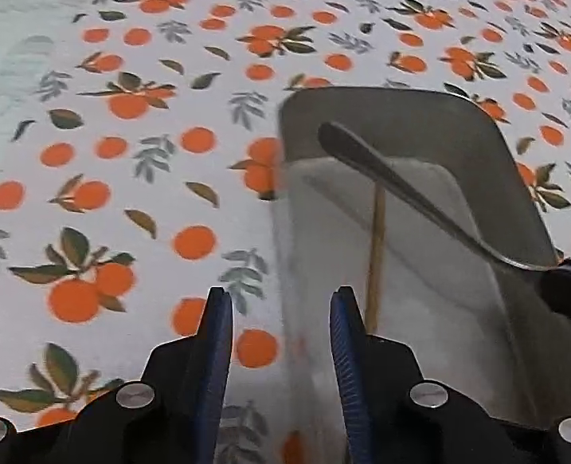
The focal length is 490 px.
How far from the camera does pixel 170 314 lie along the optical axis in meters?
0.225

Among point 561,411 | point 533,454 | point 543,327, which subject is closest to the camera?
point 533,454

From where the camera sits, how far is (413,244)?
0.261m

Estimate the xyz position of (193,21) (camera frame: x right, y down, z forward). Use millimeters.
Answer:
(-75, -170, 369)

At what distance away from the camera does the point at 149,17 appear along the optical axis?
36.9 centimetres

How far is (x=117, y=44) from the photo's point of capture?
343 mm

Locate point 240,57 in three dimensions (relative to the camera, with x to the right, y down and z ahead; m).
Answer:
(-0.033, -0.129, 0.346)

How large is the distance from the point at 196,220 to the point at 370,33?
0.236 meters

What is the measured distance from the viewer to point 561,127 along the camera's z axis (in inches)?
13.34

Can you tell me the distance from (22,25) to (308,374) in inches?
14.63

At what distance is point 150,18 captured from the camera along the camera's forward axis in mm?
367

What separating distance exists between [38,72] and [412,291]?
0.301 metres

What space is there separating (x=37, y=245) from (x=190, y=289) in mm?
87

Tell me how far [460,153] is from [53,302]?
24.2 centimetres

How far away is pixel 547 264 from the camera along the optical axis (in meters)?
0.203

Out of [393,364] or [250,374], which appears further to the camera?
[250,374]

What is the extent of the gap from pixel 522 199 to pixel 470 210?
0.053 meters

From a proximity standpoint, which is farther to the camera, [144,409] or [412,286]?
[412,286]

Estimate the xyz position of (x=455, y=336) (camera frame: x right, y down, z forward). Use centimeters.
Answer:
(8.4, 5.4, 23.1)

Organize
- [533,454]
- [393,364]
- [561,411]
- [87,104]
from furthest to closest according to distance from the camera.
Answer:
[87,104]
[561,411]
[393,364]
[533,454]

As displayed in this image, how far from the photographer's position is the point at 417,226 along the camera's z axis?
0.879 feet

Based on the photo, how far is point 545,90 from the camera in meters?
0.368

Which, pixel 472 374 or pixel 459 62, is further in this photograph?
pixel 459 62
